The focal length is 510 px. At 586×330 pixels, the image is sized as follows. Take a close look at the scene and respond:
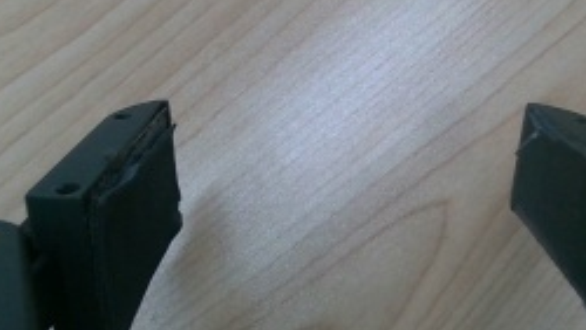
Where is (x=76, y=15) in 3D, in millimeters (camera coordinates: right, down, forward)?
(-61, -42, 144)

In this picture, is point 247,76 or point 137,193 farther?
point 247,76

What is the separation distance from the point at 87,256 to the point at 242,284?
0.052 meters

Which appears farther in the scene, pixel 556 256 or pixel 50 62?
pixel 50 62

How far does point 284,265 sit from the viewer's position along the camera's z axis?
0.121m

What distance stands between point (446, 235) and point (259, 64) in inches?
2.59

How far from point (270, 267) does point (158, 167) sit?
0.135ft

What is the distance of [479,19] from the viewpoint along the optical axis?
141mm

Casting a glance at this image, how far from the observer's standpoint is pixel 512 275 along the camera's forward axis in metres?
0.119

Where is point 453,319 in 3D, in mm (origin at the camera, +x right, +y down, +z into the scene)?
(37, 35, 116)

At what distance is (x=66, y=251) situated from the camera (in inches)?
2.87

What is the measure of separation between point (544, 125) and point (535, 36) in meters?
0.059

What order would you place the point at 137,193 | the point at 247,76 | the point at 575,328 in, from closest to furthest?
1. the point at 137,193
2. the point at 575,328
3. the point at 247,76

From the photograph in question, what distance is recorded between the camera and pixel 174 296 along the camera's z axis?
0.120 m

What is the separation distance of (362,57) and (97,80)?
72mm

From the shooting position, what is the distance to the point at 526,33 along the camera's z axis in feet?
0.456

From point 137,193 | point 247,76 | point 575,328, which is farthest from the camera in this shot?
point 247,76

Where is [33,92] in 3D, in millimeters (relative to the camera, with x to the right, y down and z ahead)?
(-68, -19, 136)

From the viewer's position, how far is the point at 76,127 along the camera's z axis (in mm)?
133

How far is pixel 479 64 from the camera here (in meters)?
0.136

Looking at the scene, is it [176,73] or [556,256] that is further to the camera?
[176,73]

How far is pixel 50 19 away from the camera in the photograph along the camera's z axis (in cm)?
14.3
